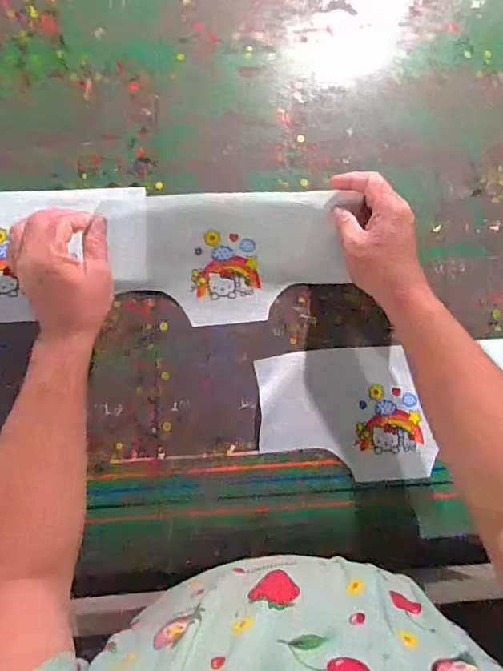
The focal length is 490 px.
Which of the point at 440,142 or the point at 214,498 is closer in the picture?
the point at 214,498

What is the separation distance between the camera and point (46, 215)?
504 mm

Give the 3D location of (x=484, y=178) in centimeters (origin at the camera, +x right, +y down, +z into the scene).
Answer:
(29.3, -19.8, 62.1)

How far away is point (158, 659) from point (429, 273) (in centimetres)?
49.6

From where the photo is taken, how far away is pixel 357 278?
51.8cm

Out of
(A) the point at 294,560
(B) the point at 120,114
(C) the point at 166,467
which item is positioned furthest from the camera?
(B) the point at 120,114

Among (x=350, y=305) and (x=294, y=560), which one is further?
(x=350, y=305)

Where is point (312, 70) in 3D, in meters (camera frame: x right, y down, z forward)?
(0.077, -0.333, 0.622)

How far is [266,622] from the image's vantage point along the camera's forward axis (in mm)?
358

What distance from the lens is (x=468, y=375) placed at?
1.466 feet

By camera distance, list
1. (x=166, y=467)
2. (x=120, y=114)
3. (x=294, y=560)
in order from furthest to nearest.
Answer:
(x=120, y=114)
(x=166, y=467)
(x=294, y=560)

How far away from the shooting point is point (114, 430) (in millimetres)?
549

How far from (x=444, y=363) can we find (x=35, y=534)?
0.40 m

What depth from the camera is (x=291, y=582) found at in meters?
0.42

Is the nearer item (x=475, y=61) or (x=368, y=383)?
(x=368, y=383)

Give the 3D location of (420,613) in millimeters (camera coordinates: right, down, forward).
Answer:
(138, 226, 402)

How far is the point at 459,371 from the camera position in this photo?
0.45m

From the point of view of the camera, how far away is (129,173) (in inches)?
23.56

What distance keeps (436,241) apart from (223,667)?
1.662 ft

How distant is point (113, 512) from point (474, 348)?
40.6cm

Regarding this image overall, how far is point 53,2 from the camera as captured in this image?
2.014 ft

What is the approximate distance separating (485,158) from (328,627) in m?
0.57
